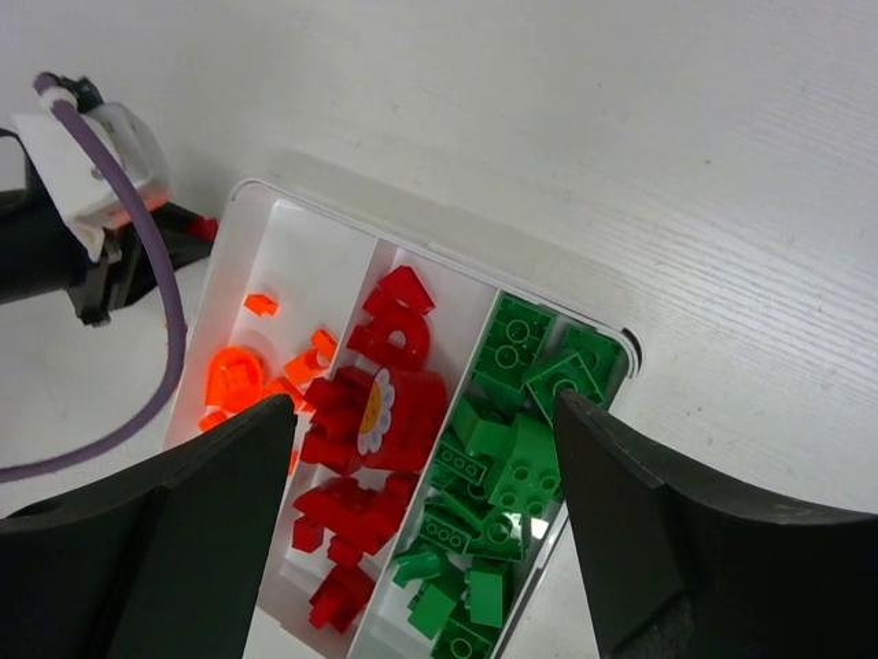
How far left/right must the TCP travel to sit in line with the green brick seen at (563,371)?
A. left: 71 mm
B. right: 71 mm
B

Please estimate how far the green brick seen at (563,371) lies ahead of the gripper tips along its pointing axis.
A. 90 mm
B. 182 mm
A

